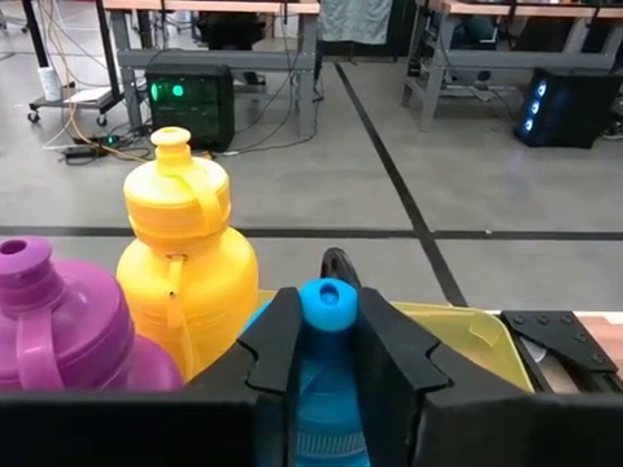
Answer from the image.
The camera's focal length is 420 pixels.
Say the depth of the yellow bottle located at (187, 247). I need it in feet. Reply in plain English.

0.6 ft from the camera.

i need the depth for the surface at (473, 119)
I need it in feet. Reply in plain English.

Estimated at 11.5 ft.

depth check: the blue bottle located at (326, 311) beyond the yellow caddy located at (460, 330)? Write 1 for yes and 0 for no.

0

If I'm looking through this camera, how far away is the surface at (536, 192), in feet? Reply in plain English.

It's about 8.3 ft away.

